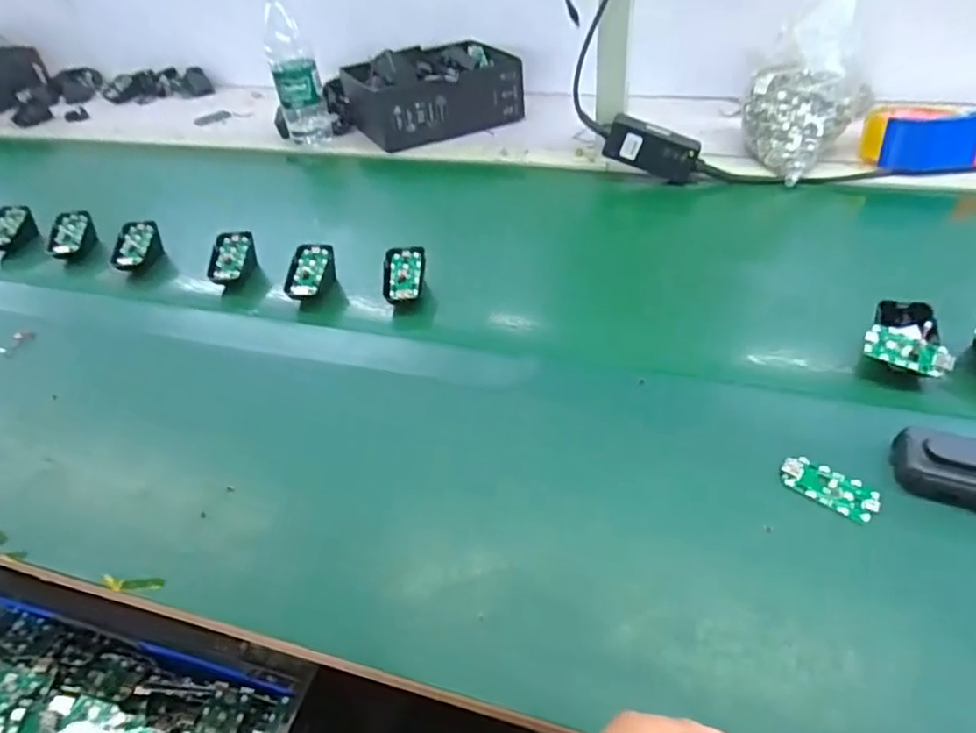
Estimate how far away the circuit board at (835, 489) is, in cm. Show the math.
Endpoints: (782, 463), (879, 512)
True span: about 7.7 cm
Span in pixels = sqrt((879 - 782)^2 + (512 - 463)^2) = 109 px
Focal length: about 640 px
Depth = focal length * true span / span in pixels = 640 * 7.7 / 109 = 45.2 cm
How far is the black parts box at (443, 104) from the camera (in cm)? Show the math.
Endpoints: (349, 111), (523, 69)
True span: about 28.6 cm
Span in pixels = sqrt((523 - 349)^2 + (111 - 69)^2) = 179 px
Depth = focal length * true span / span in pixels = 640 * 28.6 / 179 = 102.3 cm
